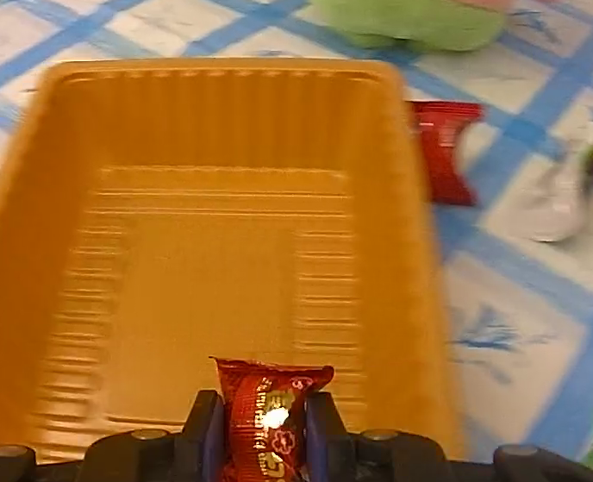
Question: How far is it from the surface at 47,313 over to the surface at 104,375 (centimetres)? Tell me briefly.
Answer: Around 4.7 centimeters, point to point.

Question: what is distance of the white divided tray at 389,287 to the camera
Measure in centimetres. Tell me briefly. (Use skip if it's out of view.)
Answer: skip

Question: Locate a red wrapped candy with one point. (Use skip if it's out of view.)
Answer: 265,437

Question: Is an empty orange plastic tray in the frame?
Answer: Yep.

